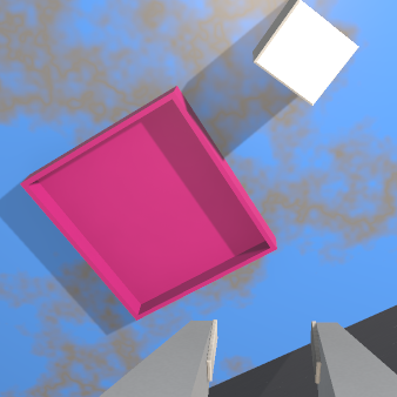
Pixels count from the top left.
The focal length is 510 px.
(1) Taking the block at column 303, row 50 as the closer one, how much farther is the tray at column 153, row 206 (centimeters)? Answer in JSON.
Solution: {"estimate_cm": 9.1}
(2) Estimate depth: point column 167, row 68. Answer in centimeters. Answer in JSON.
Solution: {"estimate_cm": 33.1}
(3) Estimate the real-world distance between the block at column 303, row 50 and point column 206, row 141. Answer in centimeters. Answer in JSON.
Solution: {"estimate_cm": 8.8}
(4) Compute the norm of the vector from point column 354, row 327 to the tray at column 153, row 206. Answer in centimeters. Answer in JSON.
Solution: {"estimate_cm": 100.1}
